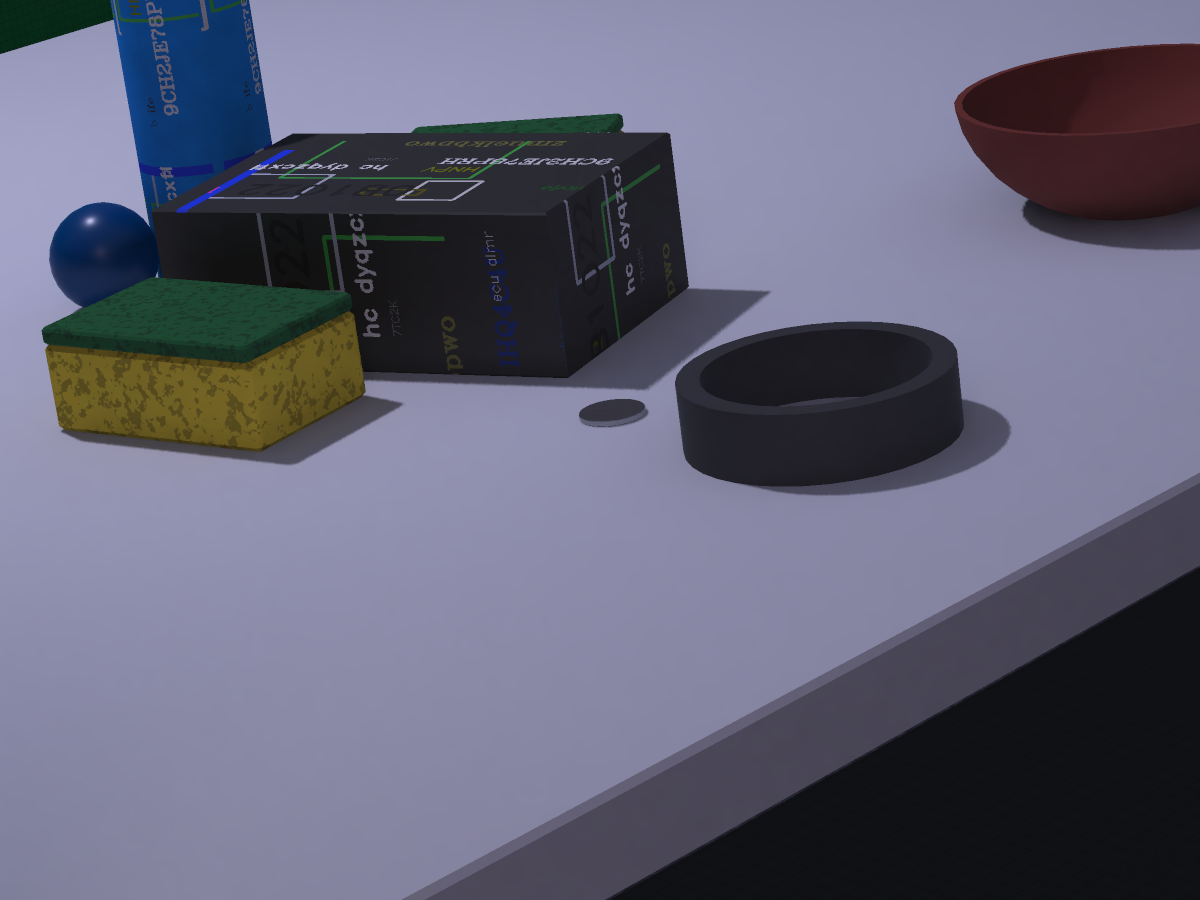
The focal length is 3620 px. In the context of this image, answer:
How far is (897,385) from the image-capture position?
1201mm

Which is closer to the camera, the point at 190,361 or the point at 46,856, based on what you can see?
the point at 46,856

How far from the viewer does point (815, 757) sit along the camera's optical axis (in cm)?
99.4

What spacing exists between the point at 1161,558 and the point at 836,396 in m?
0.159

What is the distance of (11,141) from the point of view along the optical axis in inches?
67.79

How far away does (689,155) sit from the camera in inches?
60.55

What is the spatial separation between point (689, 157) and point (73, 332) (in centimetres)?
35.9

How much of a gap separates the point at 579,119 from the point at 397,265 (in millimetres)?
212

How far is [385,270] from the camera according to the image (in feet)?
4.222

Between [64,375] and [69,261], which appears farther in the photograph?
[69,261]

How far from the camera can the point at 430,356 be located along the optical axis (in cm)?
129.1

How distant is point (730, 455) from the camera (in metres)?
1.145

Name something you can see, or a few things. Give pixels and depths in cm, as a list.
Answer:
- box (449, 241): 127.1 cm
- ball (102, 252): 139.8 cm

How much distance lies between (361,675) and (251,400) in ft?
0.707

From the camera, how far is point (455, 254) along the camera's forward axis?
1.272 metres

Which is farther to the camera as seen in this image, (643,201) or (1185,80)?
(1185,80)

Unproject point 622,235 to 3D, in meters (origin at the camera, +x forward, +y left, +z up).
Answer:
(1.303, -0.008, 0.077)

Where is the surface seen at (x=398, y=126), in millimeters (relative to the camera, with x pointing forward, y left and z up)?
(1653, 92, 148)
